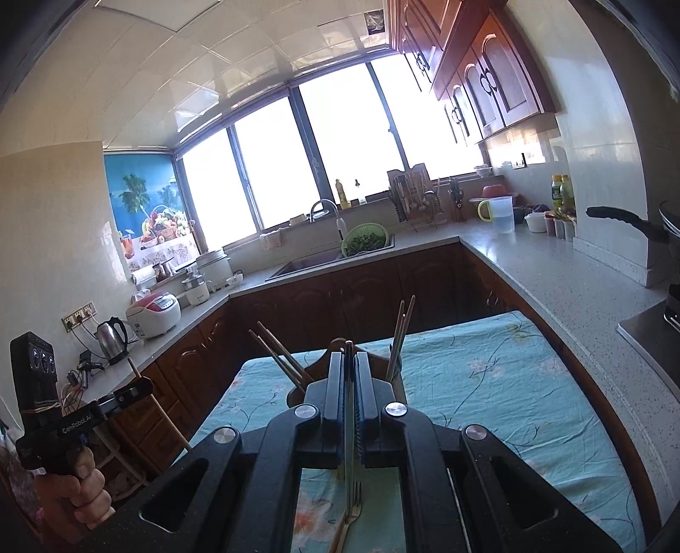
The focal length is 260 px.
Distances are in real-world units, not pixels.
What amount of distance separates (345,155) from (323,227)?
2.003 feet

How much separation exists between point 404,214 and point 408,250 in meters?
0.400

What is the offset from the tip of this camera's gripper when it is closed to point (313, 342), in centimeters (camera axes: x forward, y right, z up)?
(146.6, -19.7, -28.0)

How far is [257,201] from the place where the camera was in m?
2.097

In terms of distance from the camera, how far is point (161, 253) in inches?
69.81

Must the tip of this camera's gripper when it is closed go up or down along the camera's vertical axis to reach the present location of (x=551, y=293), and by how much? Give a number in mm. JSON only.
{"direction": "up", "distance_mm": 32}

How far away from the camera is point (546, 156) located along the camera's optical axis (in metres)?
0.861

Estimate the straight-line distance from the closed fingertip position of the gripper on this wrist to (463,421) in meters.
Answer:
0.328

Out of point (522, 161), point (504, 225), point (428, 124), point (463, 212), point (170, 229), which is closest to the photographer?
point (504, 225)

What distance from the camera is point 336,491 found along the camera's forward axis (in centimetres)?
29.5

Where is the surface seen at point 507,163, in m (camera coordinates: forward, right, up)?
(1.352, 1.082, 0.859)

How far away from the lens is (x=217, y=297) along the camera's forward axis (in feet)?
5.261

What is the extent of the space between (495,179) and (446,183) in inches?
18.02

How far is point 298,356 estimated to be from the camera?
703 millimetres

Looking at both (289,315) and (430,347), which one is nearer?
(430,347)

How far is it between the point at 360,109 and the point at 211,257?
5.325 ft

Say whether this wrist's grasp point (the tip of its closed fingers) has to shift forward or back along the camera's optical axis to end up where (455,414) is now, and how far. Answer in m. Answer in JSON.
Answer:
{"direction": "forward", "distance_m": 0.235}

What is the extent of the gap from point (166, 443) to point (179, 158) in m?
2.471

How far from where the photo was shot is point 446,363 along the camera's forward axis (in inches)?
19.19

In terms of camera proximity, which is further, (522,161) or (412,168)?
(412,168)

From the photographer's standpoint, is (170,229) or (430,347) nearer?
(430,347)

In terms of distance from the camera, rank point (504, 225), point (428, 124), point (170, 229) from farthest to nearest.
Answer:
1. point (170, 229)
2. point (428, 124)
3. point (504, 225)

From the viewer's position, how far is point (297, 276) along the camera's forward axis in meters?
1.450

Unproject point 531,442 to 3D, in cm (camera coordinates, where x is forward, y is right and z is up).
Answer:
(25.1, 25.9, -21.0)

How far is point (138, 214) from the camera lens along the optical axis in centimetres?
155.3

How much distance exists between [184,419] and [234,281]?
1.007 metres

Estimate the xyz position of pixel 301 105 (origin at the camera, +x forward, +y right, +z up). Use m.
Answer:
(1.712, -0.353, 1.505)
